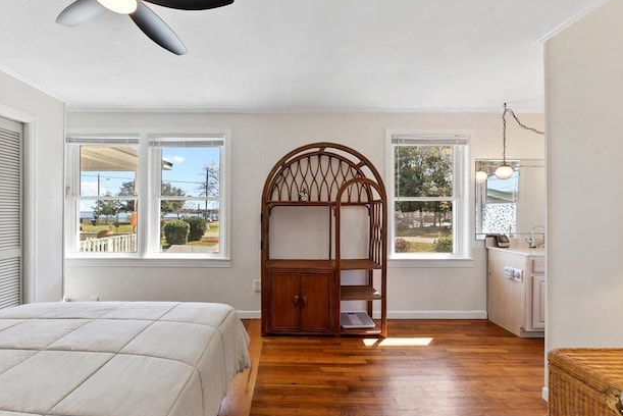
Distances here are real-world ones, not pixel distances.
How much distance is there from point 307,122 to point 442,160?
1.69 m

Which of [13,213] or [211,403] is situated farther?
[13,213]

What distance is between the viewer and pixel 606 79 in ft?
5.83

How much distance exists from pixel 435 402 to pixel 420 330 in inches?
51.4

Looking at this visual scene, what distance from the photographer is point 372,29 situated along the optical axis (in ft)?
6.80

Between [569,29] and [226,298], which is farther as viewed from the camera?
[226,298]

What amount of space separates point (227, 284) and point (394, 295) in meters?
1.96

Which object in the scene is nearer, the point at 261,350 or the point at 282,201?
the point at 261,350

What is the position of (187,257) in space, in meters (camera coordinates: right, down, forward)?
(-1.47, 0.58, 3.77)

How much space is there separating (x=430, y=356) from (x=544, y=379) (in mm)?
808

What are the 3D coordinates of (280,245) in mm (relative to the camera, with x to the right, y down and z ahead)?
(-357, 434, 3730)

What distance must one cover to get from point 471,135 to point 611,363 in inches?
130

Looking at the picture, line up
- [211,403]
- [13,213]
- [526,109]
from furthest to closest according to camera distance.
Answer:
[526,109], [13,213], [211,403]

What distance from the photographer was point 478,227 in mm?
3812

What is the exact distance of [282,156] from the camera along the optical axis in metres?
3.76

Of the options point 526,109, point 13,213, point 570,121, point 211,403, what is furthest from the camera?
point 526,109

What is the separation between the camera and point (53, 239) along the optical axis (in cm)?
327

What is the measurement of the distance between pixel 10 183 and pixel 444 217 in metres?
4.46

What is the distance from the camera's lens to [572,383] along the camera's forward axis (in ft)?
3.11

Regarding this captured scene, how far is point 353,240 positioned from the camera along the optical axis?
3783 mm

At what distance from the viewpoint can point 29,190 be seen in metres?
2.99

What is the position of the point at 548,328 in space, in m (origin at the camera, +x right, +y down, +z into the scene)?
(1.59, 0.81, 2.17)

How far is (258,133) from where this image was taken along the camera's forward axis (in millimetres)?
3760
